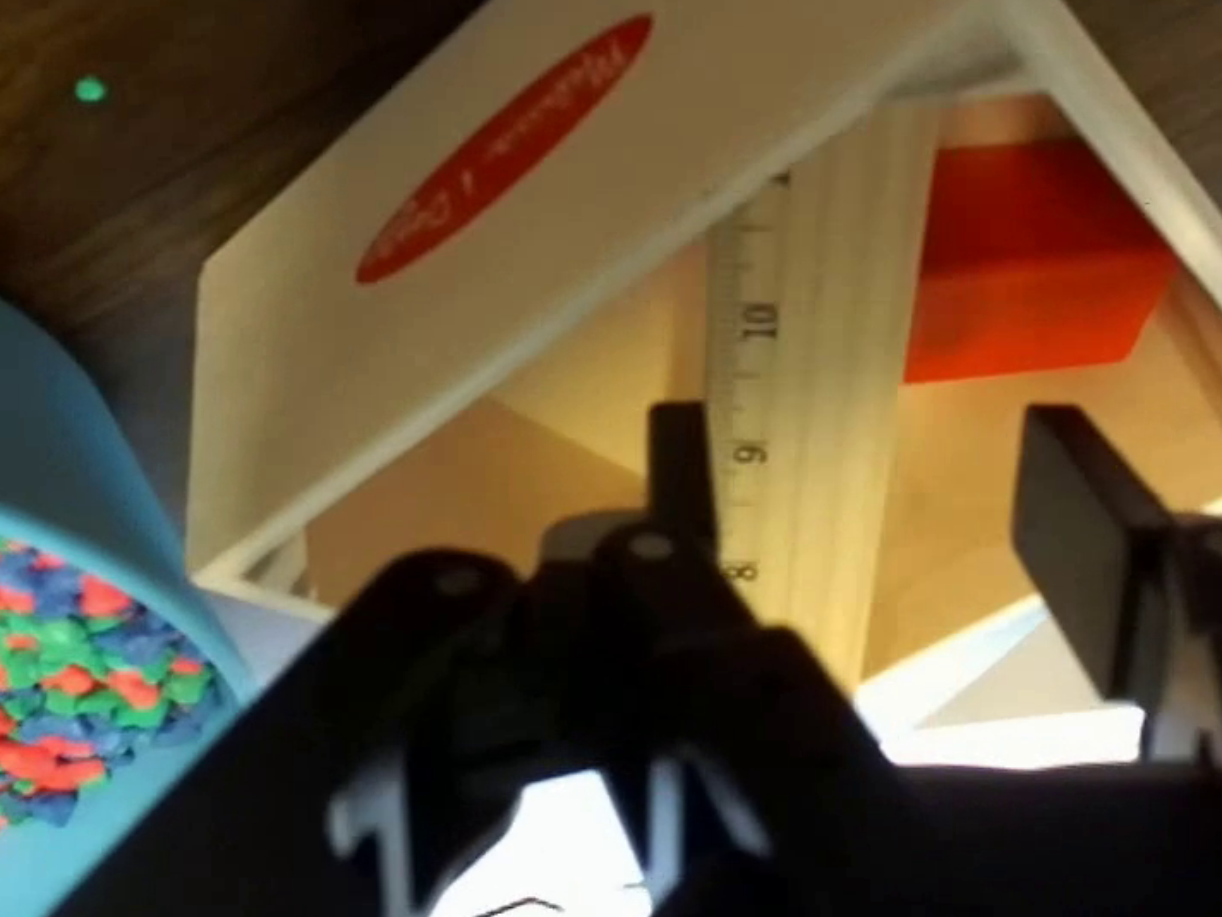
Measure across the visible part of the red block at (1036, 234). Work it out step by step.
Physical size ≈ 4.3 cm
Endpoints: (1029, 137), (1046, 372)
Size in pixels = √((1046 − 1029)² + (372 − 137)²) = 236 px
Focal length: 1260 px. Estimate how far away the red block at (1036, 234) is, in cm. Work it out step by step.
Depth = focal length × physical size / size in pixels = 1260 × 4.3 / 236 = 23.0 cm
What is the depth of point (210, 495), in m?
0.179
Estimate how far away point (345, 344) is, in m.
0.170
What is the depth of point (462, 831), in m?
0.117
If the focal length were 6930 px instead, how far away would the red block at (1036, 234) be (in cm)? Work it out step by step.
Depth = focal length × physical size / size in pixels = 6930 × 4.3 / 236 = 126.3 cm
